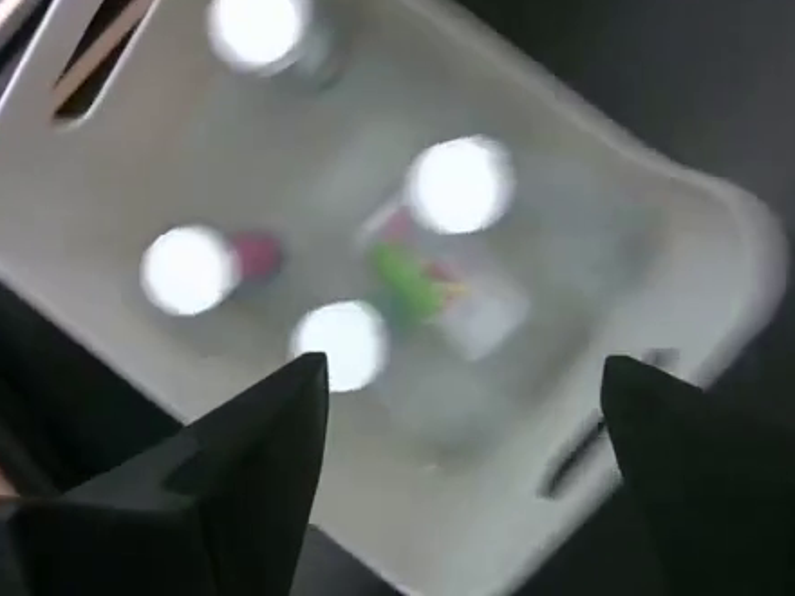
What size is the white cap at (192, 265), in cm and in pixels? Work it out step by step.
Real size: about 3.1 cm
Edges: (154, 304), (222, 236)
Size in the image = sqrt((222 - 154)^2 + (304 - 236)^2) = 96 px
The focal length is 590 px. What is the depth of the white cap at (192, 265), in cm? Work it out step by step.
Depth = focal length * real size / size in the image = 590 * 3.1 / 96 = 19.1 cm
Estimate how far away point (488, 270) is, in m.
0.23
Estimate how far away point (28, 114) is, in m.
0.18
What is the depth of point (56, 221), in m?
0.20
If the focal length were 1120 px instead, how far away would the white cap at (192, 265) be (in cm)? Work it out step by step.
Depth = focal length * real size / size in the image = 1120 * 3.1 / 96 = 36.2 cm
